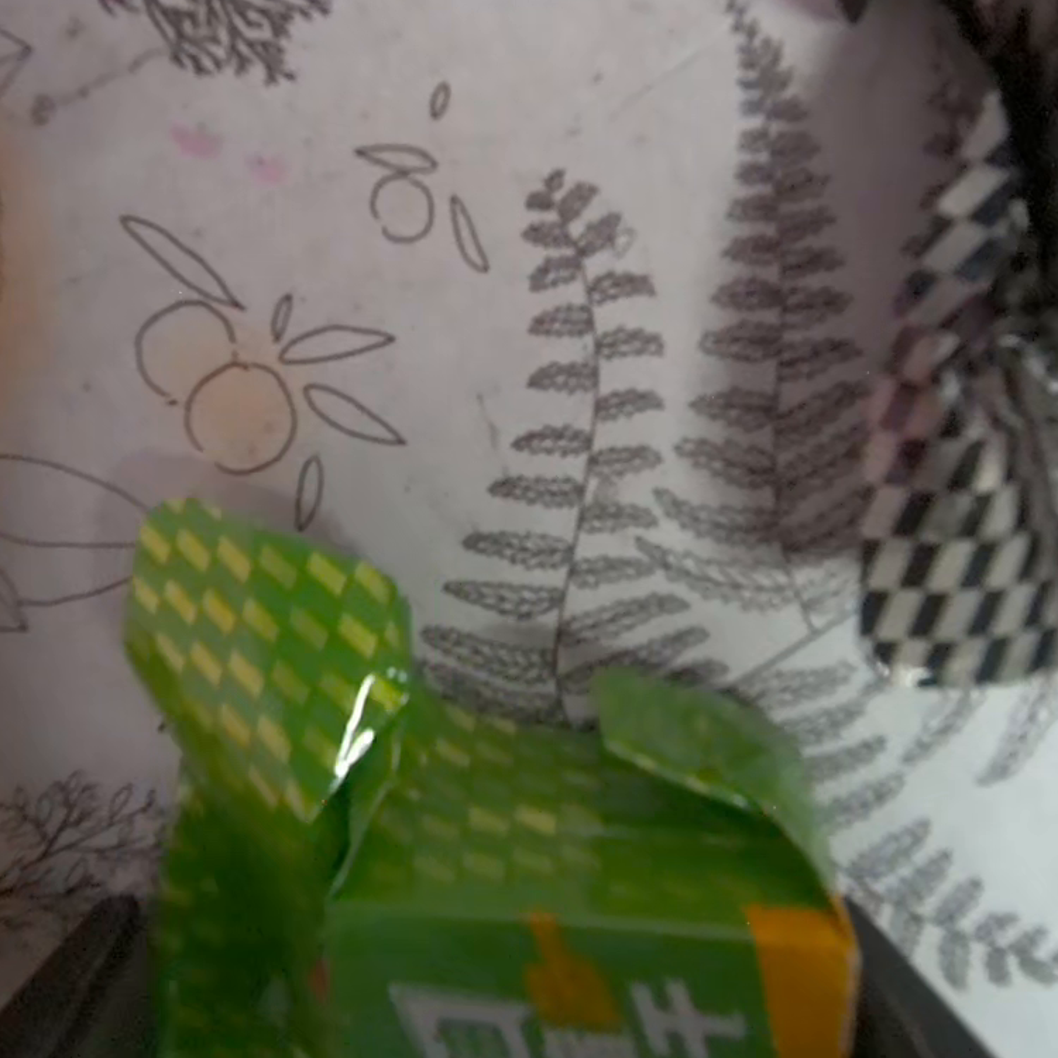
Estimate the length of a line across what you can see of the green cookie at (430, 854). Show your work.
True size ≈ 5.8 cm
Edges: (165, 854), (825, 854)
Size in pixels = 825 - 165 = 660 px
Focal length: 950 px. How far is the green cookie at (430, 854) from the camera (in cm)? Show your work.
Distance = focal length * true size / size in pixels = 950 * 5.8 / 660 = 8.3 cm
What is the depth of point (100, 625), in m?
0.09
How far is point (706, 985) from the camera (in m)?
0.07
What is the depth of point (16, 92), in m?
0.08
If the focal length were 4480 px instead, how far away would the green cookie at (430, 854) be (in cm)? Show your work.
Distance = focal length * true size / size in pixels = 4480 * 5.8 / 660 = 39.4 cm
